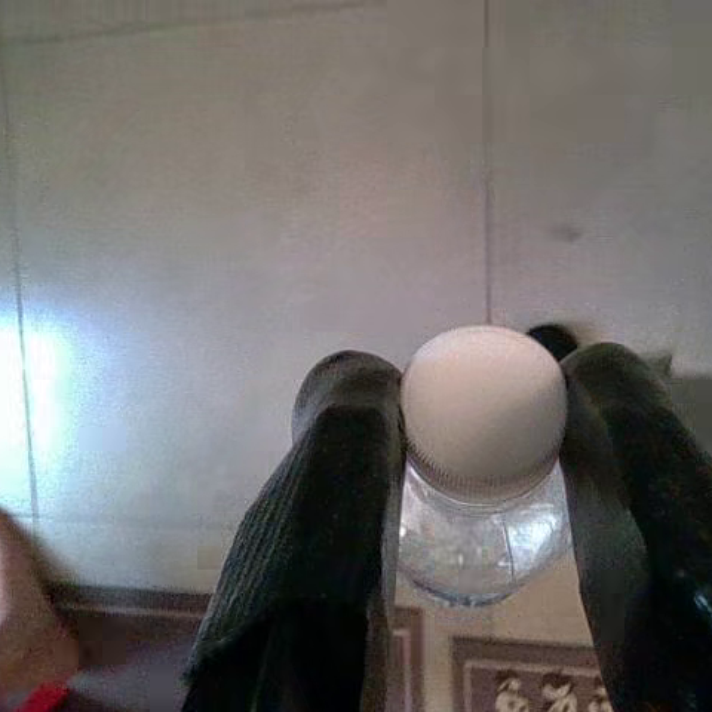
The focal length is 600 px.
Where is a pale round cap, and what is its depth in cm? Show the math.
Pixel: (482, 386)
Edges: (483, 327), (483, 503)
Size in the image = 503 - 327 = 176 px
Real size ≈ 2.7 cm
Distance = focal length * real size / size in the image = 600 * 2.7 / 176 = 9.2 cm
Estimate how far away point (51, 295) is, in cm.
74.1
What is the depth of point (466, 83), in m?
0.634
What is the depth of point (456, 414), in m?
0.088
